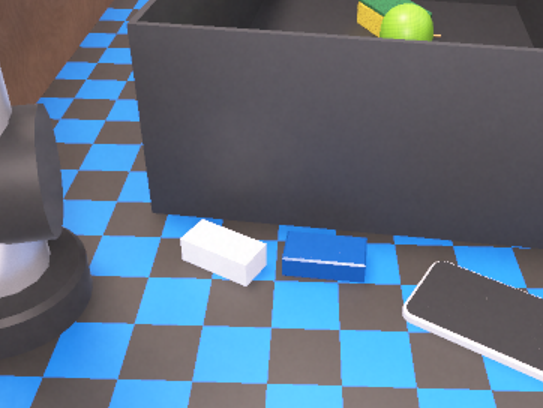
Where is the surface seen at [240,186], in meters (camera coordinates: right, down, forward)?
(-0.025, -0.014, 0.542)

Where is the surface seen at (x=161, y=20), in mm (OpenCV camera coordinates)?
(-89, -149, 531)

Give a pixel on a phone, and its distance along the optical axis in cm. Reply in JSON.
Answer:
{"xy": [522, 332], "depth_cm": 44.7}

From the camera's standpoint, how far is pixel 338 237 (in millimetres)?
515

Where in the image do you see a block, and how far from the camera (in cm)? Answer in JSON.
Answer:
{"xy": [324, 257], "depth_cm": 49.6}

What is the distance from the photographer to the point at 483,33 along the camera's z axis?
2.959ft

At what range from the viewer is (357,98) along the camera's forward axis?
47.8 cm

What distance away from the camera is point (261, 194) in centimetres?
54.3

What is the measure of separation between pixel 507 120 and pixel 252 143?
19.3 centimetres

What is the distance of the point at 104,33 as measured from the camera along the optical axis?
35.53 inches

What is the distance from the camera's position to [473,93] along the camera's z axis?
1.514 feet

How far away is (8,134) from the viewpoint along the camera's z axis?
390 mm

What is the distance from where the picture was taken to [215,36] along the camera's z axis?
18.41 inches
